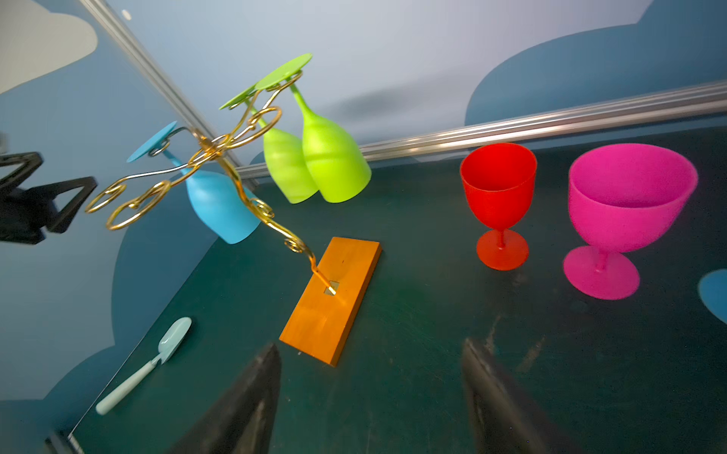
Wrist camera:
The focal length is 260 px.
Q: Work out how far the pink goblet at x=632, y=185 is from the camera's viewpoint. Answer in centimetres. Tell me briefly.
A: The pink goblet at x=632, y=185 has a depth from the camera of 27.0cm.
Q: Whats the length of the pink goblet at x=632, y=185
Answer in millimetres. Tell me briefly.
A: In real life, the pink goblet at x=632, y=185 is about 179mm long.
